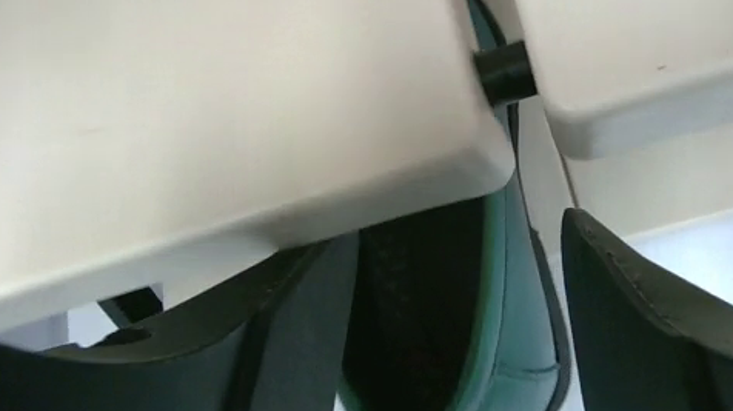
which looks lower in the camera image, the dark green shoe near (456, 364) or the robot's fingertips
In the camera image, the dark green shoe near (456, 364) appears lower than the robot's fingertips.
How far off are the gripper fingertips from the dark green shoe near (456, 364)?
Around 5.7 cm, I'd say.
